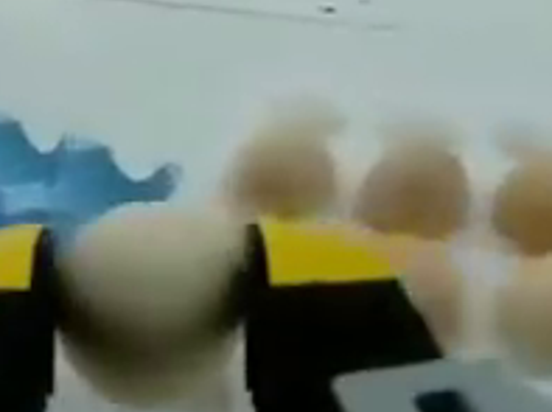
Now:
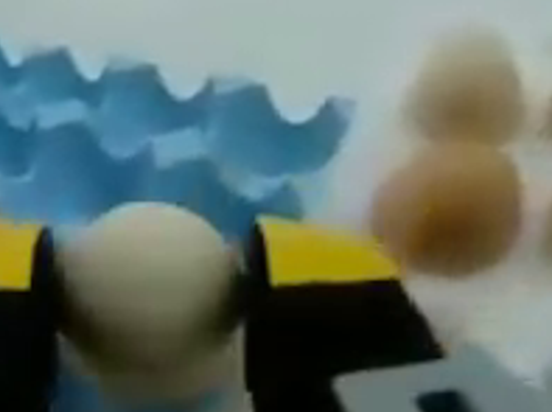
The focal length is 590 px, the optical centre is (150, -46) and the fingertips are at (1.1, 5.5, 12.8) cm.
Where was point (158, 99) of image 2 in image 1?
[20, 151]
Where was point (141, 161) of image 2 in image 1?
out of view
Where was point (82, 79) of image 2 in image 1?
out of view
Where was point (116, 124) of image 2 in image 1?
out of view
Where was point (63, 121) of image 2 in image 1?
out of view
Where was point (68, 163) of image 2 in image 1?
out of view
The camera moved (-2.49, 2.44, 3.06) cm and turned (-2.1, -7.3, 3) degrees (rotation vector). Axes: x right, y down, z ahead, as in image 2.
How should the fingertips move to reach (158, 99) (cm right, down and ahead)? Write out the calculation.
In image 1: (20, 151)
Lens distortion: too large to triangulate
Estimated depth ≈ 23.3 cm
Right of the camera = (x − centre x) × depth / focal length = (158 − 150) × 23.3 / 590 = 0.3 cm
Down from the camera = (y − centre y) × depth / focal length = (99 − (-46)) × 23.3 / 590 = 5.7 cm
From the fingertips = (right, down, depth) − fingertips = (0.3, 5.7, 23.3) − (1.1, 5.5, 12.8) = (-0.8, 0.2, 10.5) cm
Is that point where the fingertips would close? no
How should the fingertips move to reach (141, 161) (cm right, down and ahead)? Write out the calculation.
In image 1: out of view, so can't triangulate
Estimated depth ≈ 18.8 cm
Right of the camera ≈ -0.3 cm
Down from the camera ≈ 6.9 cm
From the fingertips = (right, down, depth) − fingertips = (-0.3, 6.9, 18.8) − (1.1, 5.5, 12.8) = (-1.4, 1.4, 6.0) cm
Is that point where the fingertips would close? no
